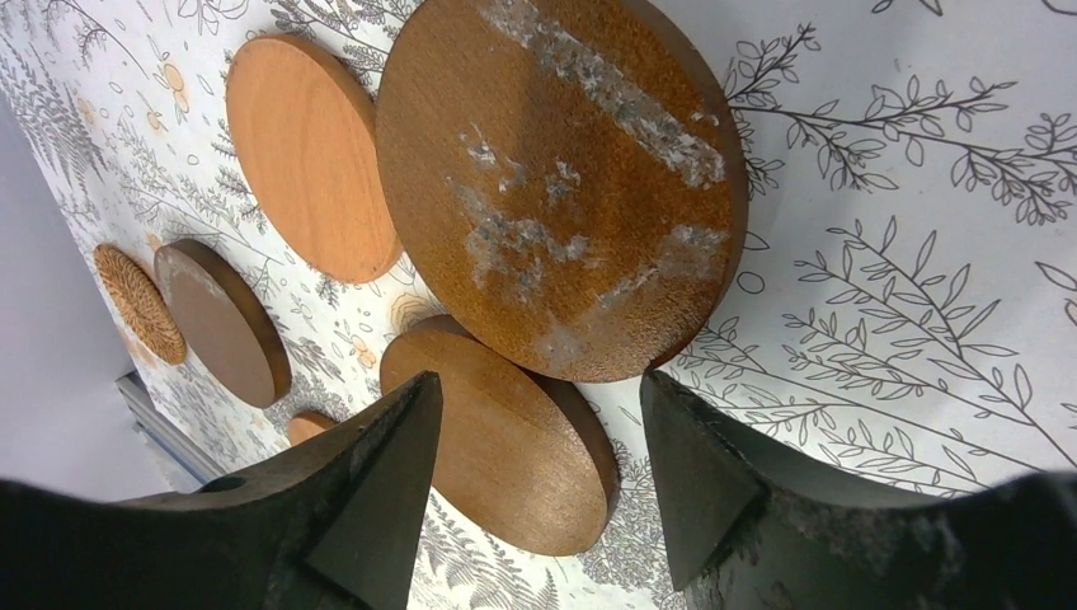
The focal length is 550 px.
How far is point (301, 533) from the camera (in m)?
0.065
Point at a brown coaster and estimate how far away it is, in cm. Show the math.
Position in the image: (222, 318)
Opposite edges: (172, 242), (274, 400)
Span in the image = √((274 - 172)² + (400 - 242)²) = 188 px
Actual span ≈ 10.2 cm
Depth = focal length · actual span / span in the image = 550 · 10.2 / 188 = 29.8 cm
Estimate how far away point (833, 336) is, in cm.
12.6
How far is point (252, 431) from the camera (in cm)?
41.0
